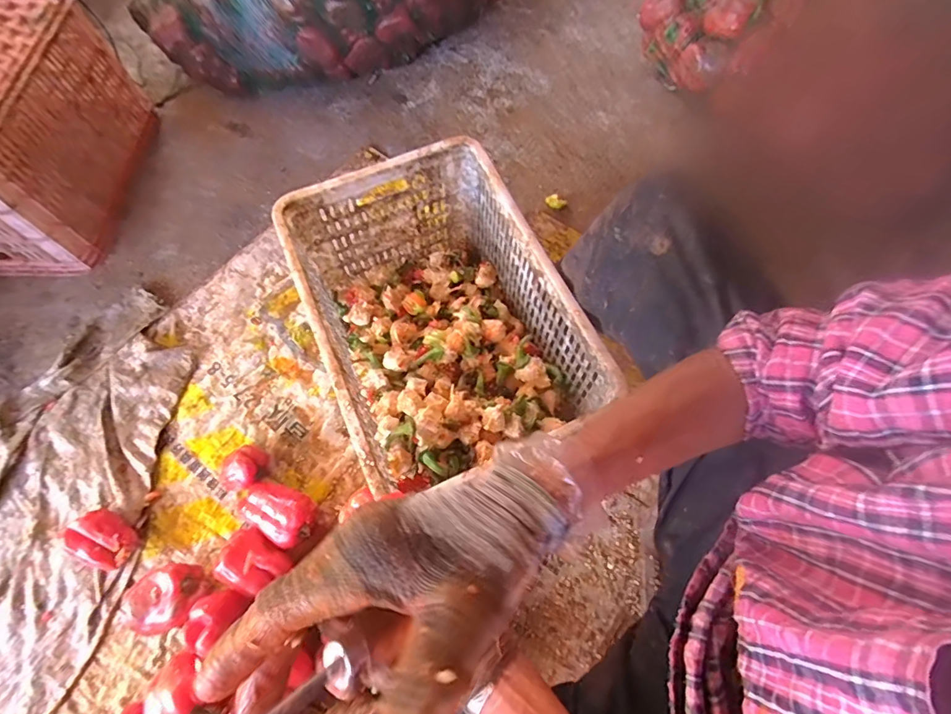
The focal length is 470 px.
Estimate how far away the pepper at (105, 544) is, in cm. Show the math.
Edge pixels: (70, 523), (123, 564)
Actual size ≈ 10.9 cm
Size in the image = √((123 - 70)² + (564 - 523)²) = 67 px
Depth = focal length · actual size / size in the image = 470 · 10.9 / 67 = 76.5 cm
